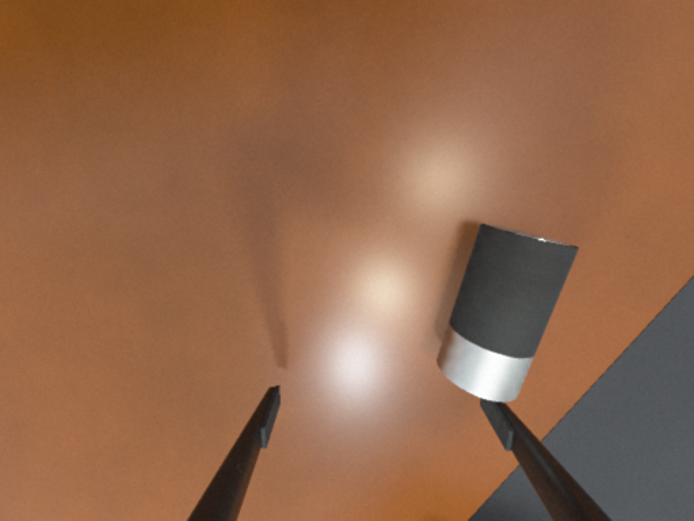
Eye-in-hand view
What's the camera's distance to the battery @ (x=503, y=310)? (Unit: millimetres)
about 107 mm

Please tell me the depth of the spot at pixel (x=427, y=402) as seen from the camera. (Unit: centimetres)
about 15.4 cm

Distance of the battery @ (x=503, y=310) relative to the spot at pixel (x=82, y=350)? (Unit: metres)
about 0.198 m

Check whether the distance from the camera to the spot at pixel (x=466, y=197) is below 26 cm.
yes

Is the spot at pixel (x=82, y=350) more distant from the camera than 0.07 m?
yes

